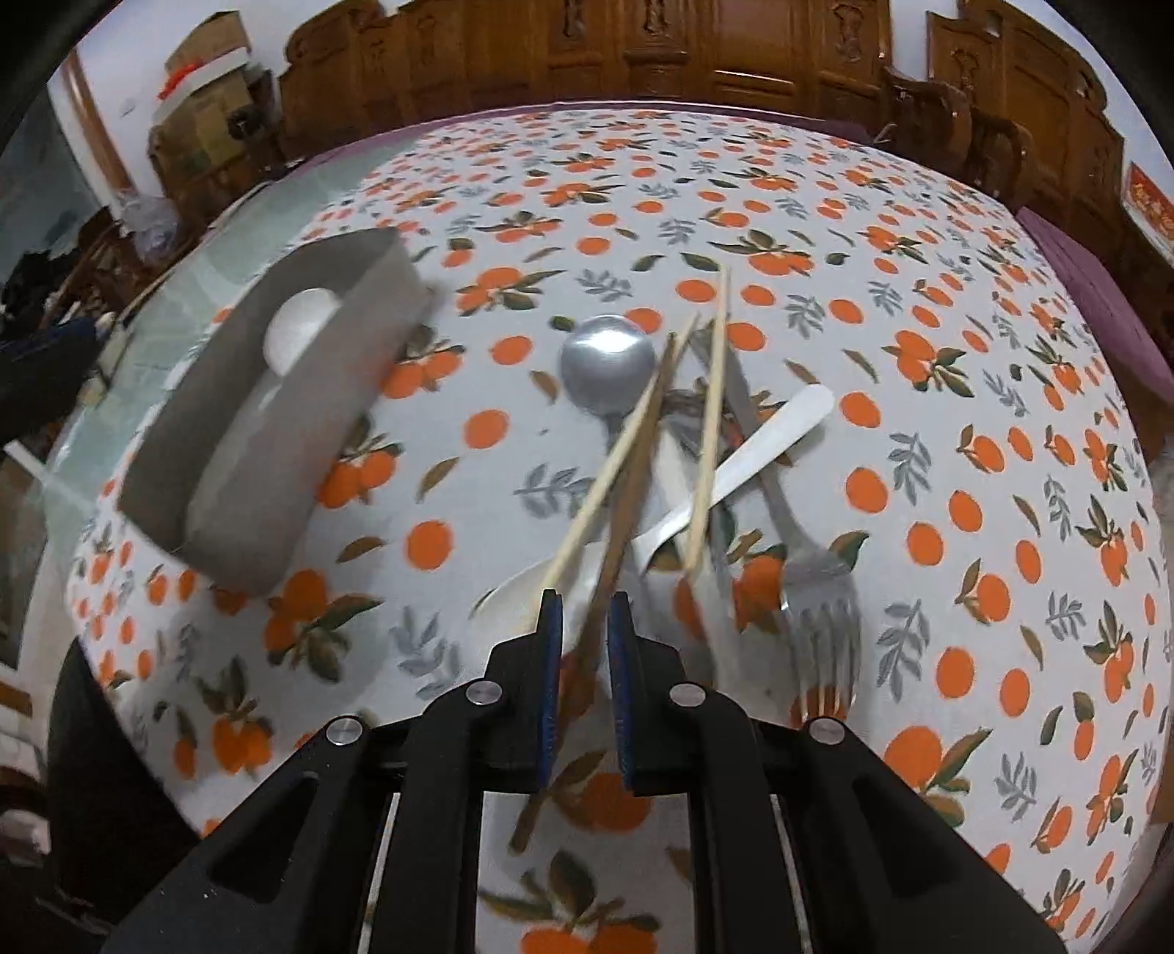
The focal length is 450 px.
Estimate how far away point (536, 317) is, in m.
0.228
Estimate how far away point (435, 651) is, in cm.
15.1
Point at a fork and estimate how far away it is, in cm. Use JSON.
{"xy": [817, 617], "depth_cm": 12.6}
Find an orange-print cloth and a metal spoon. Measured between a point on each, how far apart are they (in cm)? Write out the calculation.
Orange-print cloth: pixel (927, 432), depth ~ 16.6 cm
Metal spoon: pixel (605, 359), depth ~ 18.0 cm
Offset across the image ~ 15.4 cm
Depth offset = 18.0 - 16.6 = 1.4 cm
Straight-line distance = sqrt(offset across the image**2 + depth offset**2) = sqrt(15.4**2 + 1.4**2) = 15.5 cm
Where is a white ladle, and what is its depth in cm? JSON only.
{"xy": [503, 614], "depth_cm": 15.2}
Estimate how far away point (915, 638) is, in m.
0.128
